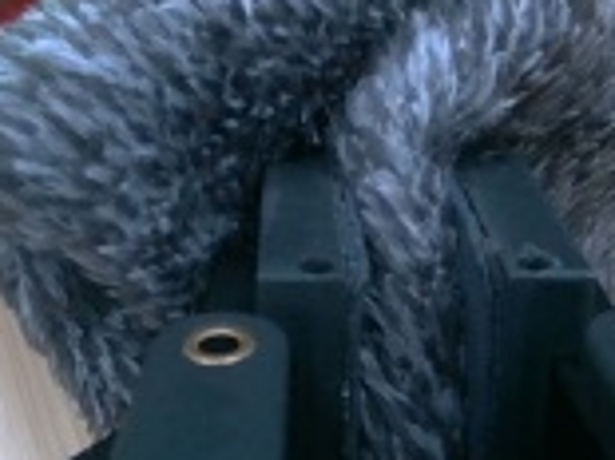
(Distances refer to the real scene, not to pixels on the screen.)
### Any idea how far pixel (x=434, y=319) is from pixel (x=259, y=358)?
1 inch

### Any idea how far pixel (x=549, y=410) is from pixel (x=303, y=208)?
1 inch

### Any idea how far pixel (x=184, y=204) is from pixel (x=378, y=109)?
1 inch

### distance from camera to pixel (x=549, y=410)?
3 inches

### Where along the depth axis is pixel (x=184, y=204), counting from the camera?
4 inches

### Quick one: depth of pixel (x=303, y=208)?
3 inches

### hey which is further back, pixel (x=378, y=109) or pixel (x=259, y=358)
pixel (x=378, y=109)

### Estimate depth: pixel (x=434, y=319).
3 inches

